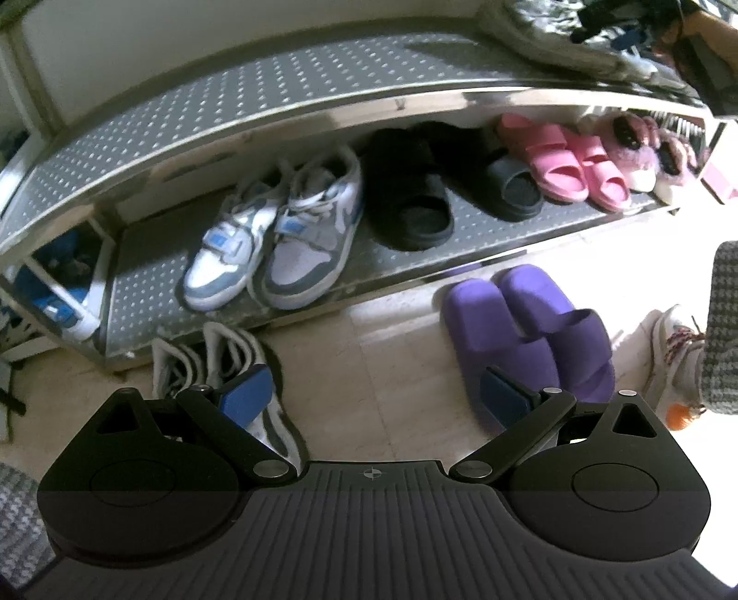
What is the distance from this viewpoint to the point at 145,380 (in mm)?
435

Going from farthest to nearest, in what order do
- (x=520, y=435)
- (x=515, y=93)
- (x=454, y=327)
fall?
(x=454, y=327) > (x=515, y=93) > (x=520, y=435)

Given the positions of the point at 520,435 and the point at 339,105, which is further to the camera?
the point at 339,105

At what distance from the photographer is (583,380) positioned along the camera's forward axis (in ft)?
1.193

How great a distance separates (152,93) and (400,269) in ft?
1.385

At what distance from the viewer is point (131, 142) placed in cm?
24.1

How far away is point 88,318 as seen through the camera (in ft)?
1.360

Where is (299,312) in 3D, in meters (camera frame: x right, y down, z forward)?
(-0.101, 0.031, 0.441)

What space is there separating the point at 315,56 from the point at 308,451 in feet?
1.523

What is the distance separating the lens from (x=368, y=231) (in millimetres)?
500

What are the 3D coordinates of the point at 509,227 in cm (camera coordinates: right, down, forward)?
(20.7, -9.6, 50.2)

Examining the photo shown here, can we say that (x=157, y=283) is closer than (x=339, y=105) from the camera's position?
No

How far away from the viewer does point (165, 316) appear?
0.440 meters

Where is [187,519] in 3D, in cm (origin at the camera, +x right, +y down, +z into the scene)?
(-3.3, 4.0, 4.2)

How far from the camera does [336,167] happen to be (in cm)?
46.0

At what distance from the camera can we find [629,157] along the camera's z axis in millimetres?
507

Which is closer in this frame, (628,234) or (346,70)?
(346,70)

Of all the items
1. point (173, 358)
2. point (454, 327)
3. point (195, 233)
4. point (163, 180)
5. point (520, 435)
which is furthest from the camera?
point (195, 233)

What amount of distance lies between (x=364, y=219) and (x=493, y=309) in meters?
0.230

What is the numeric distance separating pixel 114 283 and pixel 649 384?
89.2 cm

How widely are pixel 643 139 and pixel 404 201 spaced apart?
0.519 meters

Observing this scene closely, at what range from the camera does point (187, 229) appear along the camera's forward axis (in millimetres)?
533

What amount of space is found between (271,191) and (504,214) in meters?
0.348
